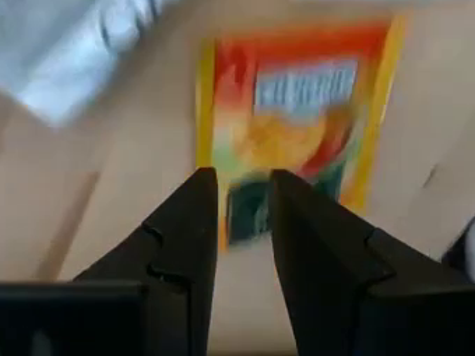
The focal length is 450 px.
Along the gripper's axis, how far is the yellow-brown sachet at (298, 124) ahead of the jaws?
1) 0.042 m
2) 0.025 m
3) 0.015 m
1
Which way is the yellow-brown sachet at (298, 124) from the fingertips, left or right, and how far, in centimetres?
right by 1.9 cm
